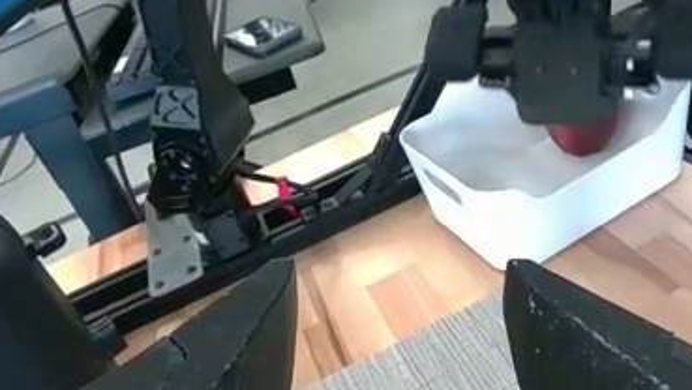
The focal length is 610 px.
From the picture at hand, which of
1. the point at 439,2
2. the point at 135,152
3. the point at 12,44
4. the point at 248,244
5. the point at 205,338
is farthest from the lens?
the point at 439,2

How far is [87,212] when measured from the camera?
2.892ft

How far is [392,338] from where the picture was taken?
1.421ft

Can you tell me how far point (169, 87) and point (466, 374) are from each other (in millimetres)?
295

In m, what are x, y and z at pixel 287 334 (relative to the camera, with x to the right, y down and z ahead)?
(-0.009, 0.021, 0.094)

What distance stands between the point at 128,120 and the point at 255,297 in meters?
0.76

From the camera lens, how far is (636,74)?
0.39 meters

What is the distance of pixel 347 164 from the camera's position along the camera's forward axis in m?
0.61

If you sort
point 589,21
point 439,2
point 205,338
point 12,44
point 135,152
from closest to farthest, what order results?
point 205,338 < point 589,21 < point 135,152 < point 12,44 < point 439,2

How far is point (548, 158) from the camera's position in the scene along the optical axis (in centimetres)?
53.8

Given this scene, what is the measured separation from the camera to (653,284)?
1.306 feet

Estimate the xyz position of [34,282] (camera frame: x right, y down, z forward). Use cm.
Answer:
(-18.8, 5.3, 36.8)

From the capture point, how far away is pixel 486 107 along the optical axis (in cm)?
53.2

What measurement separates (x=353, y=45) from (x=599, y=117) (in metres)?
2.92

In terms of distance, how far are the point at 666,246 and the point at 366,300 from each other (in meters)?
0.22

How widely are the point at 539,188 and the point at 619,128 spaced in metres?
0.09

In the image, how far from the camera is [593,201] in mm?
440

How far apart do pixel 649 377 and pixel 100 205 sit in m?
0.90

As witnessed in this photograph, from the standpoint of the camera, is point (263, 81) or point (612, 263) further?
point (263, 81)

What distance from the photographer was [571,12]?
0.35m

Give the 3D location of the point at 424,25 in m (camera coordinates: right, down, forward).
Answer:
(0.407, -0.880, 3.122)

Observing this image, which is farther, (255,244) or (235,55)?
(235,55)

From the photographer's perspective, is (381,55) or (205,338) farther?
(381,55)
